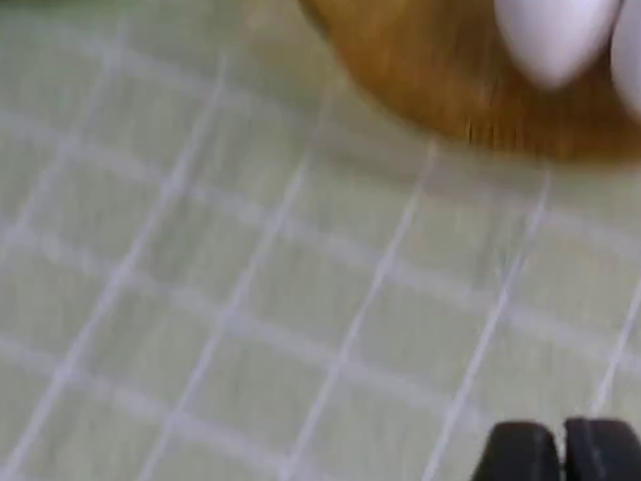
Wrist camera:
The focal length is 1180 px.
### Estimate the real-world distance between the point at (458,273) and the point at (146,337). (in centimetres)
about 11.8 centimetres

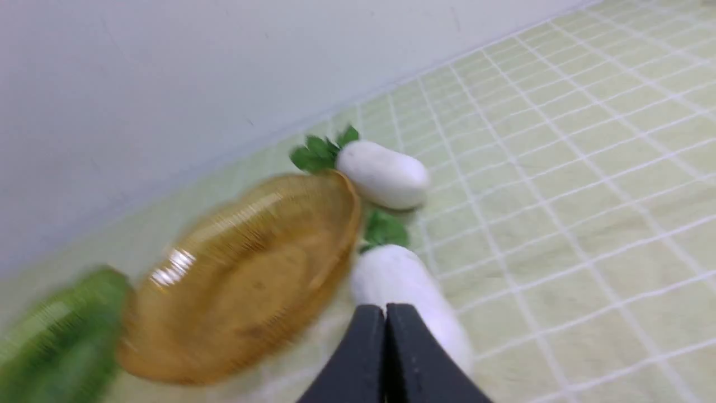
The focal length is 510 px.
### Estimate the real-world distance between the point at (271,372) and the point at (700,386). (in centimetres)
about 27.5 centimetres

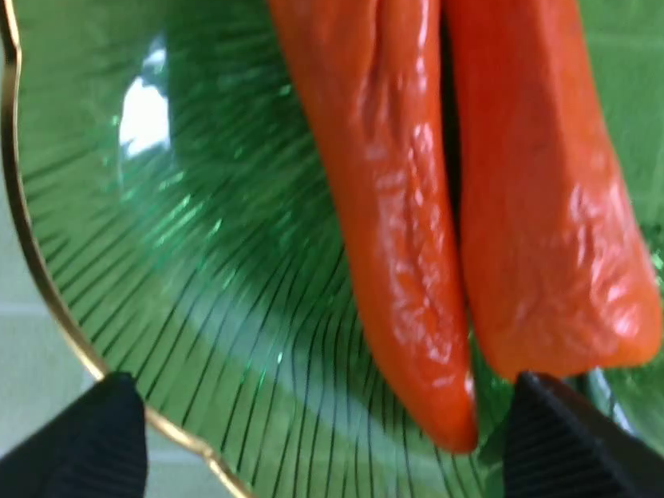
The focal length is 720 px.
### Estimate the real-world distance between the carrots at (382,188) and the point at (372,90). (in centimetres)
about 2.0 centimetres

